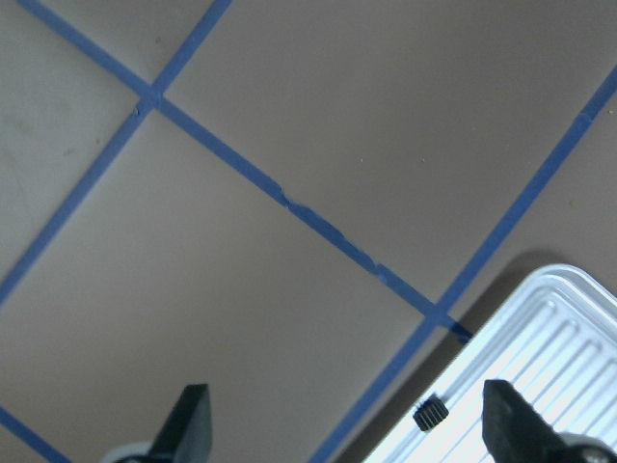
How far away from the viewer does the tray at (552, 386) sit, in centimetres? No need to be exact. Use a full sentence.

From the lens, the tray at (552, 386) is about 30 centimeters away.

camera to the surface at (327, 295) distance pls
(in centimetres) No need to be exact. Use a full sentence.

From the lens, the surface at (327, 295) is about 30 centimeters away.

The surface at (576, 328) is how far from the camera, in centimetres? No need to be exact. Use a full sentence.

The surface at (576, 328) is at a depth of 30 centimeters.

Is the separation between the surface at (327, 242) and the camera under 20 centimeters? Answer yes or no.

no

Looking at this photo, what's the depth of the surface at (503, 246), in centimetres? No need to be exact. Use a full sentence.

By my estimate, the surface at (503, 246) is 30 centimeters from the camera.

